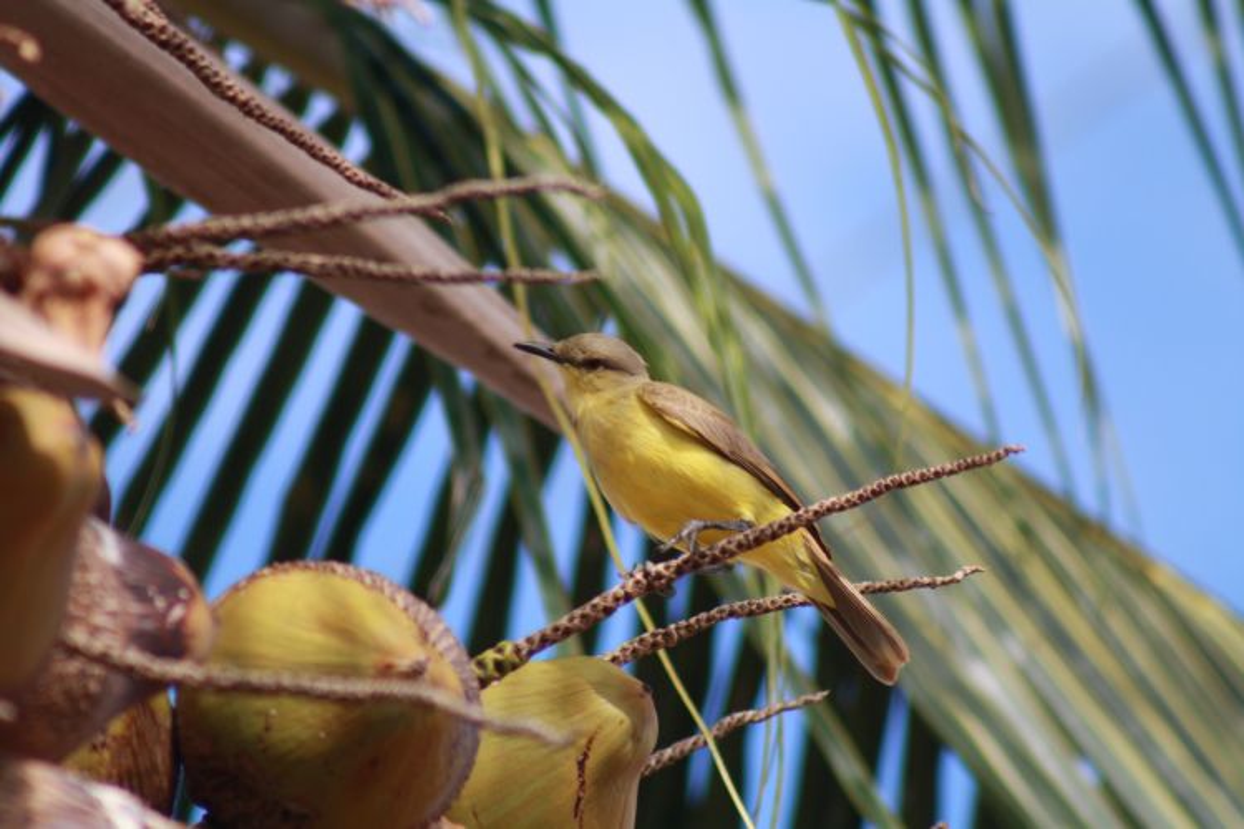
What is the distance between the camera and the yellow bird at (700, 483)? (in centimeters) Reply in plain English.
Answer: The depth is 94.5 cm.
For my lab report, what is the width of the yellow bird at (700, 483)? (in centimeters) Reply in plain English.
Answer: 4.6 cm
